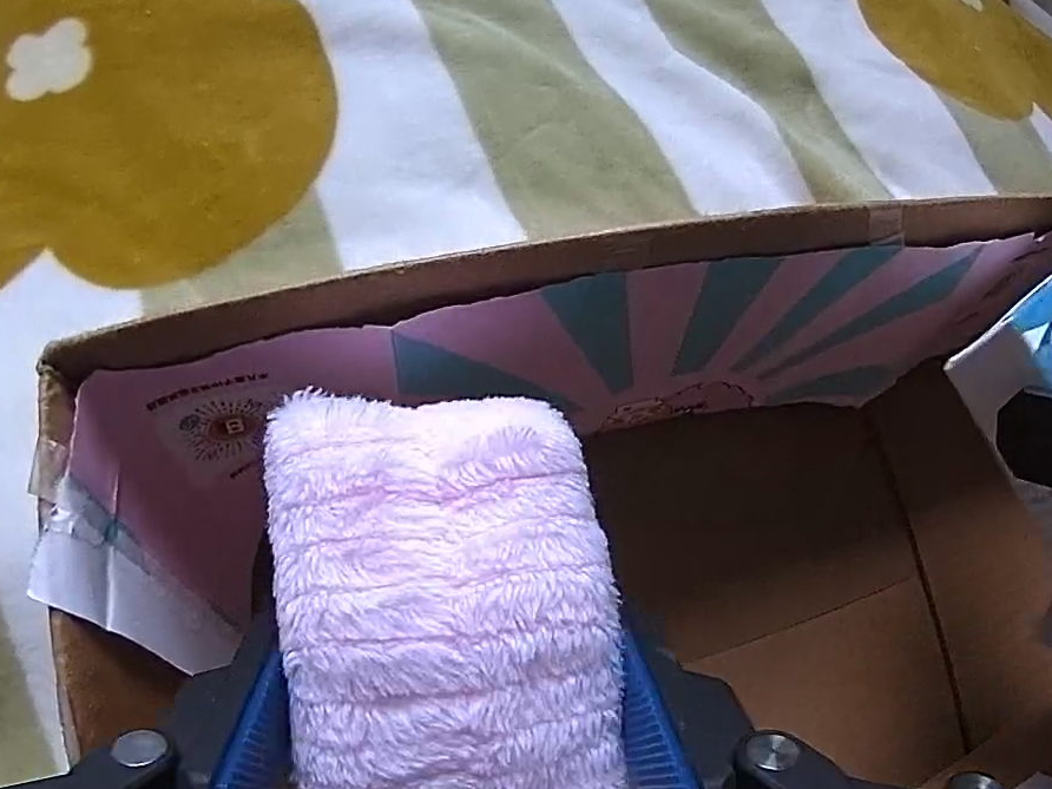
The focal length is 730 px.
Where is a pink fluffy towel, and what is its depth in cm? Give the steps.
Pixel: (447, 615)
Opposite edges: (280, 641), (618, 615)
Apparent span = sqrt((618 - 280)^2 + (641 - 615)^2) = 339 px
Physical span: about 4.8 cm
Distance = focal length * physical span / apparent span = 730 * 4.8 / 339 = 10.3 cm
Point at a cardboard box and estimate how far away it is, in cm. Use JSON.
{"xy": [854, 566], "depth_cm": 21.3}
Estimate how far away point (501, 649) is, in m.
0.10
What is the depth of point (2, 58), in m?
0.26
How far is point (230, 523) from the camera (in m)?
0.18
